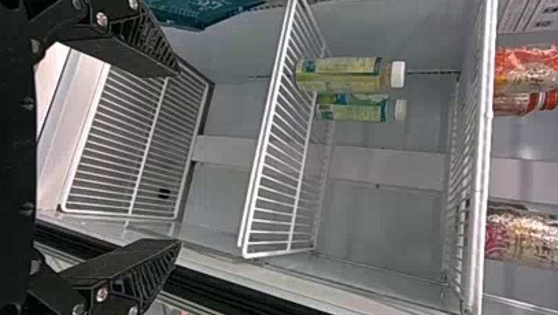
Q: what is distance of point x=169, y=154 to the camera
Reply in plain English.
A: As far as I can tell, point x=169, y=154 is 34.7 inches from the camera.
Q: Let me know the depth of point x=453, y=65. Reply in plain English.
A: Looking through the camera, point x=453, y=65 is about 25.4 inches away.
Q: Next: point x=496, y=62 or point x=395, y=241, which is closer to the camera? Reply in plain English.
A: Between point x=496, y=62 and point x=395, y=241, the one closer to the camera is point x=496, y=62.
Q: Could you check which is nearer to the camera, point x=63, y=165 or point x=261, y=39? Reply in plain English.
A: The nearer to the camera, of point x=63, y=165 and point x=261, y=39, is point x=63, y=165.
